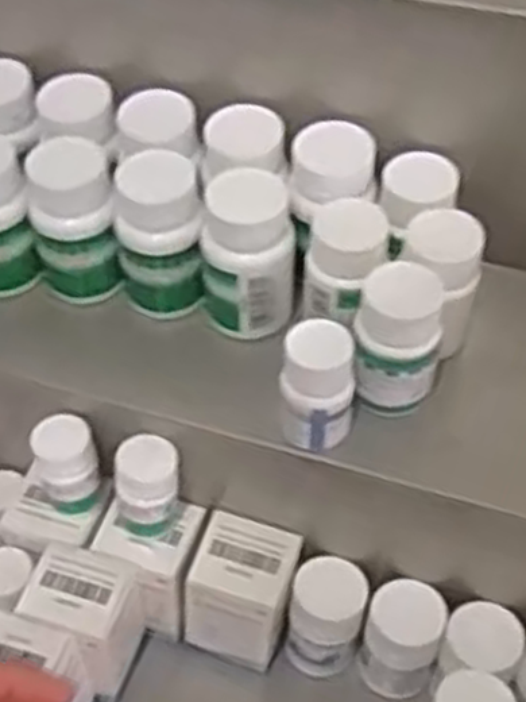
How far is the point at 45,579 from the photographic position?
17.18 inches

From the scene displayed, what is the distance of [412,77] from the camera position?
1.475 feet

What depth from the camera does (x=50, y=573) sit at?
43.7 centimetres

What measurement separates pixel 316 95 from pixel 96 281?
0.12m

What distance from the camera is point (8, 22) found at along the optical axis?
47.3cm

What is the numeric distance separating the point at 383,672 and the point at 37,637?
164mm

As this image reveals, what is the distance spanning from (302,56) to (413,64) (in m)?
0.05

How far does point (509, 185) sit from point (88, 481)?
8.63 inches

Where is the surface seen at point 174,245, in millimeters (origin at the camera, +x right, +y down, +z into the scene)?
(-37, -44, 433)

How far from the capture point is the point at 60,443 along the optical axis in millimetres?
440

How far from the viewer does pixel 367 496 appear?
17.79 inches

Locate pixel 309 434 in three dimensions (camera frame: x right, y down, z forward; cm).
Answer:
(1.8, 3.3, 40.7)

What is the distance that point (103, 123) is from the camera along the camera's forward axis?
451 mm

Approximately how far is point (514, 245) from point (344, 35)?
11.4cm

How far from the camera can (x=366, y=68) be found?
0.45 metres

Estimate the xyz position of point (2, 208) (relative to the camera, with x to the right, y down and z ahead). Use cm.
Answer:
(-11.2, -6.0, 44.1)

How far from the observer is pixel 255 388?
1.487 ft
